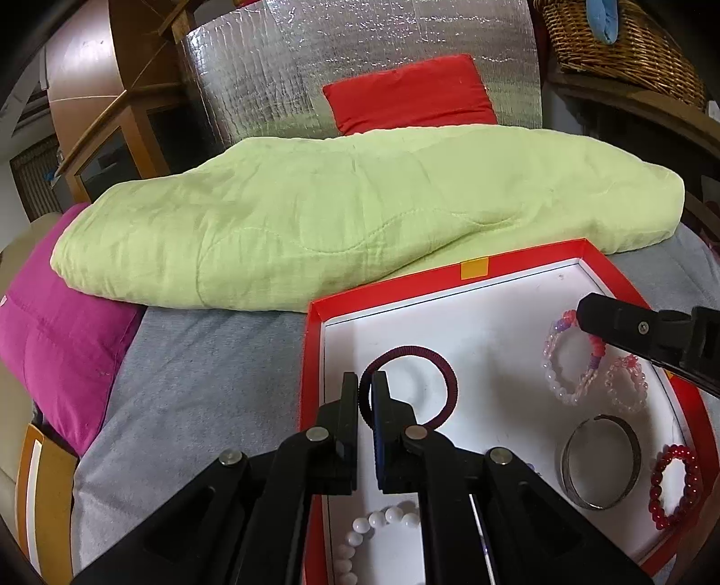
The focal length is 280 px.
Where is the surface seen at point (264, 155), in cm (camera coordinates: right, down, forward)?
(-15.3, -24.8, 37.8)

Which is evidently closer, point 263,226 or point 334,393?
point 334,393

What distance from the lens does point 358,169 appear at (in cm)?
24.9

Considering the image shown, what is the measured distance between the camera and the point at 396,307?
0.731 feet

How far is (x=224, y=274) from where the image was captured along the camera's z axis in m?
0.209

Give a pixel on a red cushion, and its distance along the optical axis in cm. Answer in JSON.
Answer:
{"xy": [404, 94], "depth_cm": 51.6}

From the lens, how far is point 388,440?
7.9cm

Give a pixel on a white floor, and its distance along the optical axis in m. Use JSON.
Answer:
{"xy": [495, 345], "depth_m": 0.178}

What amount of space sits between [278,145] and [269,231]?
0.316 metres

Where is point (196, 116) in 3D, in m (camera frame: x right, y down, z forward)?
(-0.482, -0.571, 0.559)

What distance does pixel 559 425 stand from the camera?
0.124m

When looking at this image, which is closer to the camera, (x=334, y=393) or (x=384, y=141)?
(x=334, y=393)

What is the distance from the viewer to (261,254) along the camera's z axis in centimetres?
20.8

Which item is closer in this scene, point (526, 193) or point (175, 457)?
point (175, 457)

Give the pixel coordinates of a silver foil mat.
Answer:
(270,68)

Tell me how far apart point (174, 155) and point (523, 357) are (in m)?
0.868

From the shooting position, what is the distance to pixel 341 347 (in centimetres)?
21.3

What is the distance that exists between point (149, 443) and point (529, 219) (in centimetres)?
41.2

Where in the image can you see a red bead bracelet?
[674,450]

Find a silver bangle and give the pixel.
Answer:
[632,455]

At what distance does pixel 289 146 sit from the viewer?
390 mm

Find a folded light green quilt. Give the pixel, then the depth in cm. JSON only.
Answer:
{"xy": [315, 216], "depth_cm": 21.6}

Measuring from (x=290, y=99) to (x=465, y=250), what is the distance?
0.705 m
